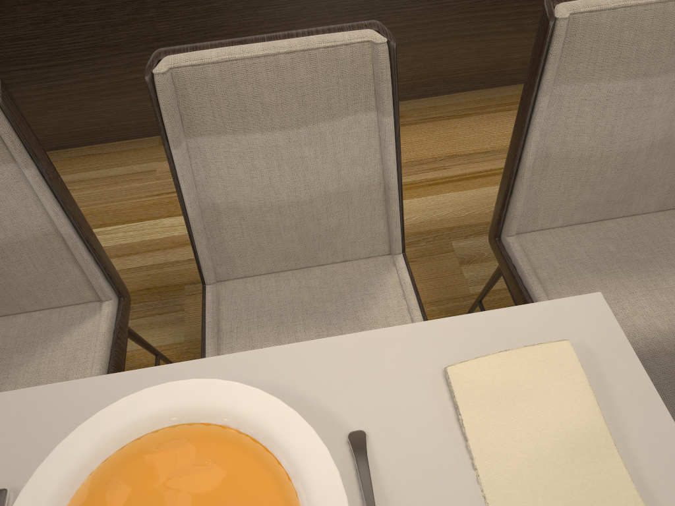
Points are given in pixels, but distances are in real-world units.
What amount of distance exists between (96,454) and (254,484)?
163mm

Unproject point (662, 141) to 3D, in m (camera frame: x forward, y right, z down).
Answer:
(1.05, 0.59, -0.16)

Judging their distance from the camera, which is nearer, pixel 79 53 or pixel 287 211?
pixel 287 211

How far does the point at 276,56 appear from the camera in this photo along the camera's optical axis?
2.77ft

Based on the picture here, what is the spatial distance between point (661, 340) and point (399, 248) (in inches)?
18.5

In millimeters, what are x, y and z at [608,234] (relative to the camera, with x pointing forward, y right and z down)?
(1152, 534, 11)

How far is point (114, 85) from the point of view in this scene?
6.54 ft

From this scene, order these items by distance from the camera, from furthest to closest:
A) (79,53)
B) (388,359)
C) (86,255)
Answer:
(79,53)
(86,255)
(388,359)

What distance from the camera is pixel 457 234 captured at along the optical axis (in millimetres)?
1775

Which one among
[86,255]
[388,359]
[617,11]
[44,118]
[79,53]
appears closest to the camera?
[388,359]

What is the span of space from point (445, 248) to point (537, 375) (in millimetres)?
1139

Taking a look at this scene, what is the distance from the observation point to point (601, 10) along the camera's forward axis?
87 centimetres

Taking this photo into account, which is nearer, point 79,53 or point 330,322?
point 330,322

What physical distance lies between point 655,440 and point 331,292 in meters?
0.61

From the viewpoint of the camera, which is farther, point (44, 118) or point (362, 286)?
point (44, 118)

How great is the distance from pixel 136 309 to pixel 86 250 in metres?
0.67

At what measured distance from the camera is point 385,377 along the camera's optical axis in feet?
2.12

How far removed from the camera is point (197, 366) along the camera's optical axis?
26.3 inches

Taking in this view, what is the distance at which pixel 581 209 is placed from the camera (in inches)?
45.1

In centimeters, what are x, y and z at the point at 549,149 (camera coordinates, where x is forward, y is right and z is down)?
(104, 38, -14)

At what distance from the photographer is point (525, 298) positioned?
1073 millimetres

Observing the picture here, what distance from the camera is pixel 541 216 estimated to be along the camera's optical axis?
114cm

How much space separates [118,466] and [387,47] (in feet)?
2.10
